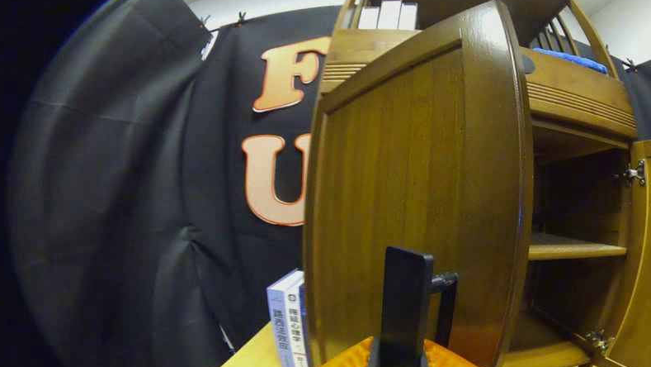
| deeper of the point at [445, 76] and the point at [188, 228] | The point at [188, 228]. |
| farther of the point at [422, 317] and the point at [440, 215] | The point at [440, 215]. |
| depth reading for the point at [250, 322] | 895 mm. |
| straight-line distance the point at [250, 322] to the point at [188, 228] | 475 mm. |
| the point at [500, 122]/the point at [236, 170] closer to camera | The point at [500, 122]. |
